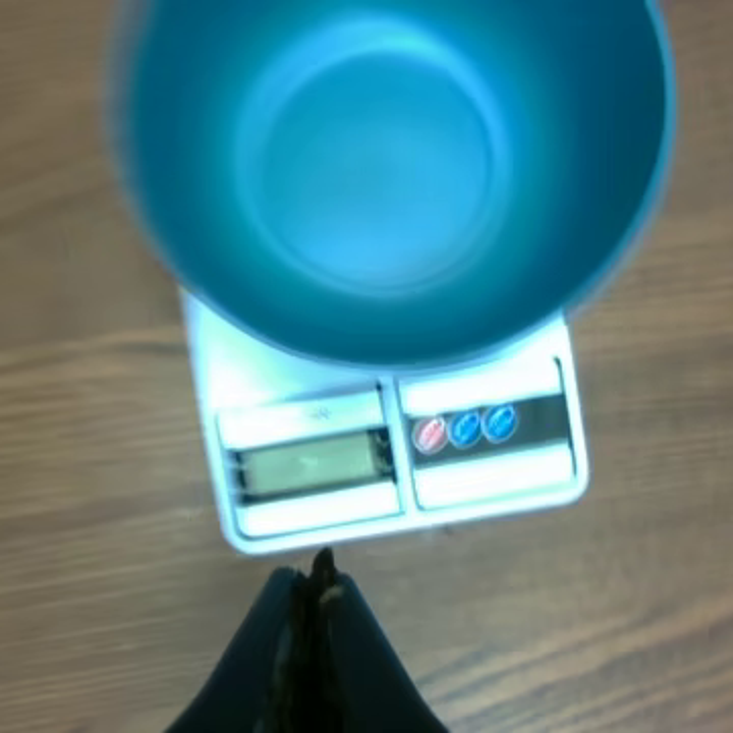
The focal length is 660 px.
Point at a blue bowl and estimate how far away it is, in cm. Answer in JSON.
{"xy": [396, 153], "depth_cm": 26.4}
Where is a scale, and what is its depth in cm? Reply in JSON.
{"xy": [361, 455], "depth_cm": 27.2}
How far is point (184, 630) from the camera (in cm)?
28.4
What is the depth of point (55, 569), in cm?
28.6
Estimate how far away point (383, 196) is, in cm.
26.4
